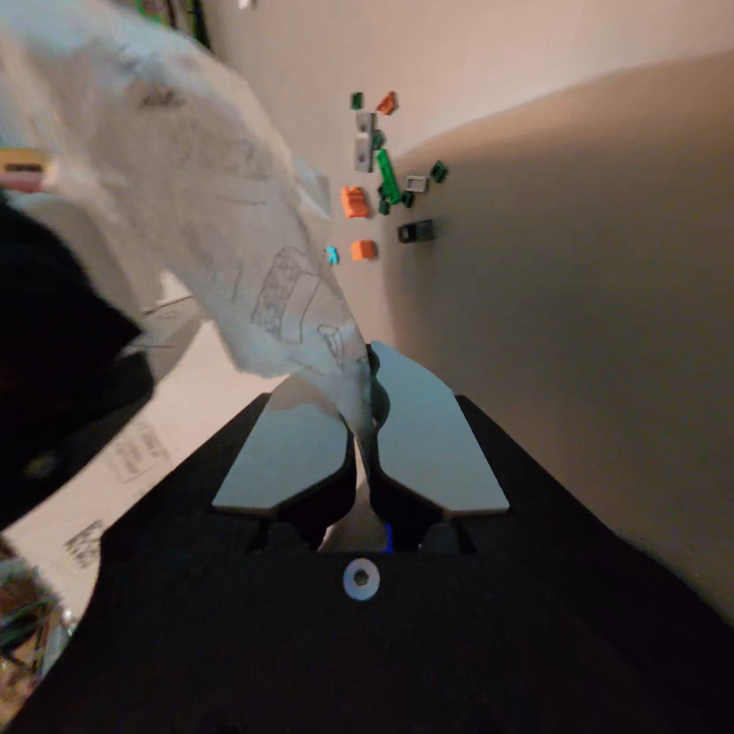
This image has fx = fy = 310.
[request] How far is the surface at x=309, y=52 to the surface at x=166, y=434, in metres?
[reply] 0.276 meters
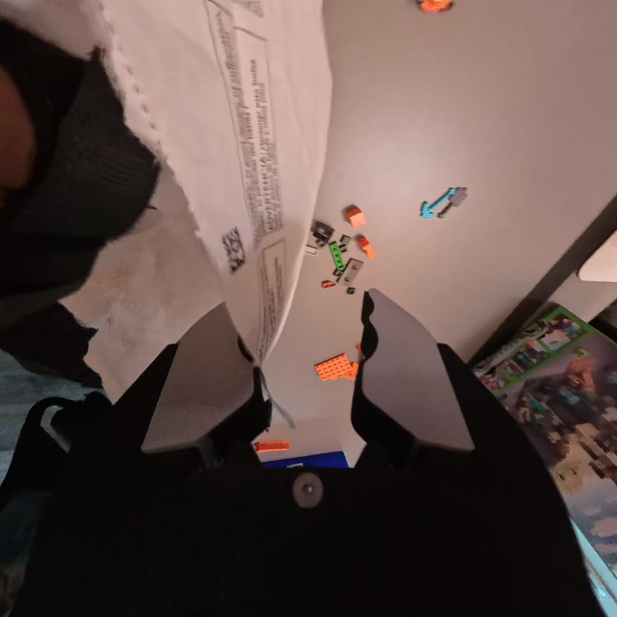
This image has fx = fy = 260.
[request] How far is the surface at x=370, y=269 to the surface at x=602, y=136, in metres?
[reply] 0.236 meters
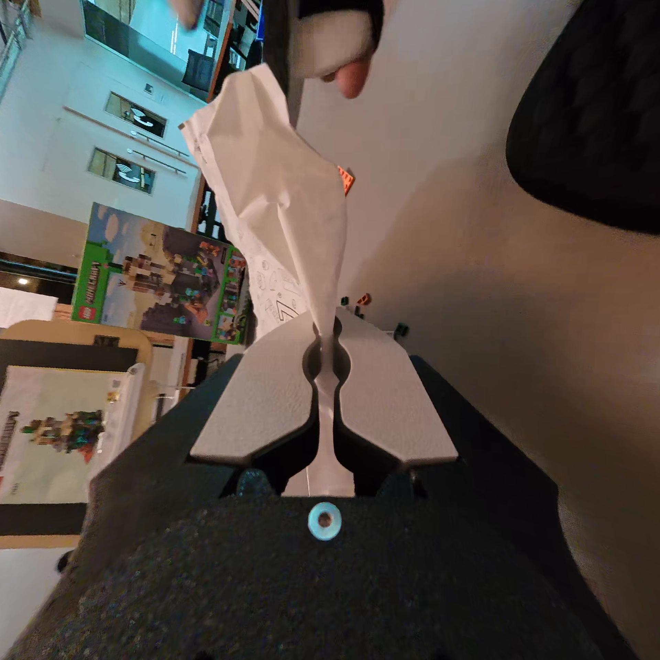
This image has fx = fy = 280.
[request] How far is the surface at x=424, y=203 to the surface at x=246, y=319, in metres?
[reply] 0.429 meters
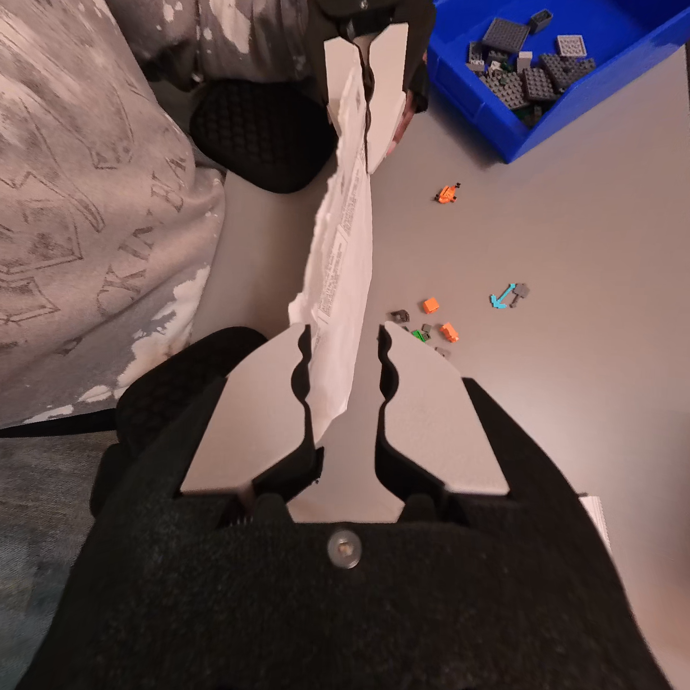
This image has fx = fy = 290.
[request] How far is the surface at x=684, y=40 to the surface at x=610, y=252, in metres?
[reply] 0.268 meters
